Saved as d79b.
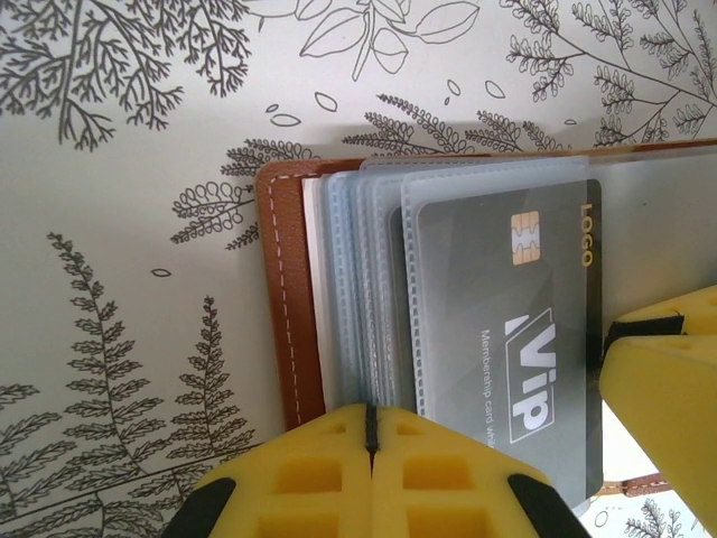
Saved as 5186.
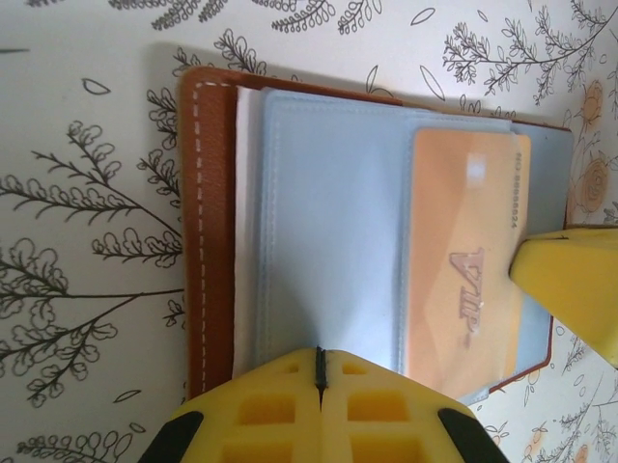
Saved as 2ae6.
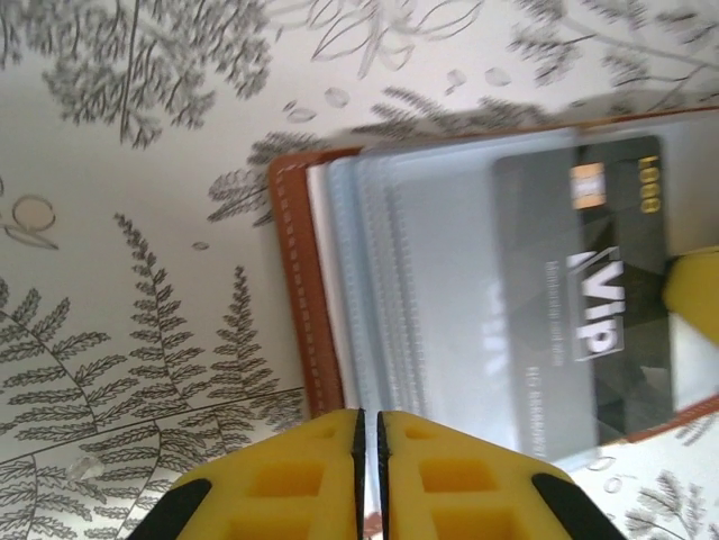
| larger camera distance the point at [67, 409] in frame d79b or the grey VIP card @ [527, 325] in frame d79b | The grey VIP card @ [527, 325] in frame d79b |
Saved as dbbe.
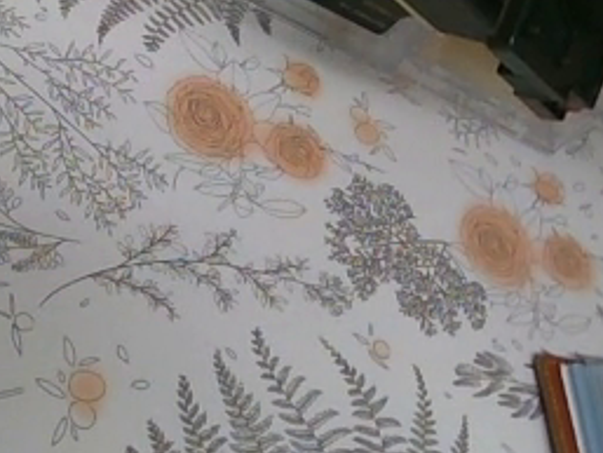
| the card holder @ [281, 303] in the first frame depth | 9 centimeters |
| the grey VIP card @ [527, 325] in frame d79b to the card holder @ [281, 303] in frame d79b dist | 5 centimeters |
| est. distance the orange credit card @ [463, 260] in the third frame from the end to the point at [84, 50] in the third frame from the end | 11 centimeters |
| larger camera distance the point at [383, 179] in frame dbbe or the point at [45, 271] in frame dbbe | The point at [383, 179] in frame dbbe |
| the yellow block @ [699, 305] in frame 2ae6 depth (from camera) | 12 centimeters |
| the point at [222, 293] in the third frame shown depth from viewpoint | 10 centimeters |
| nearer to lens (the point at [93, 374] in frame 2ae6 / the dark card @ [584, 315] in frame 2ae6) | The point at [93, 374] in frame 2ae6 |
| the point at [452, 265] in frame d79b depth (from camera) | 9 centimeters |
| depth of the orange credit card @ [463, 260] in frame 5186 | 12 centimeters |
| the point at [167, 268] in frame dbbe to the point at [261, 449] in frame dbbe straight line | 7 centimeters |
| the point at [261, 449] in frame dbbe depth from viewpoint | 33 centimeters |
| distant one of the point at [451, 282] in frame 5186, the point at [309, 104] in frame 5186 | The point at [451, 282] in frame 5186 |
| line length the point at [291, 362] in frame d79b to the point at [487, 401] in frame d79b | 4 centimeters |
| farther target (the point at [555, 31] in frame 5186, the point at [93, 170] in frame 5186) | The point at [555, 31] in frame 5186 |
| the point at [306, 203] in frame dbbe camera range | 39 centimeters |
